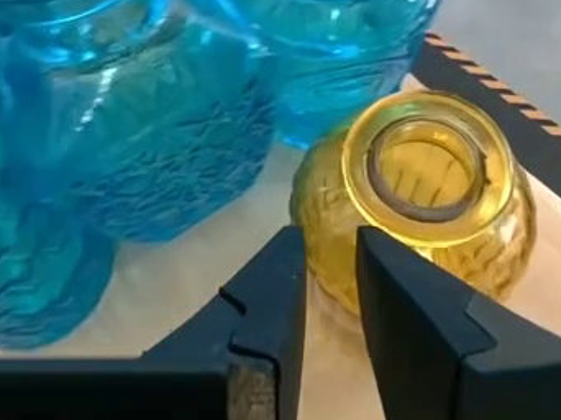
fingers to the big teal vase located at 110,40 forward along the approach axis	2.2 centimeters
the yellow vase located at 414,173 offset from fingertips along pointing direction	2.9 centimeters
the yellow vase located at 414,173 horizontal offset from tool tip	right 2.2 centimeters
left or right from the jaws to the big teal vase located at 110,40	left
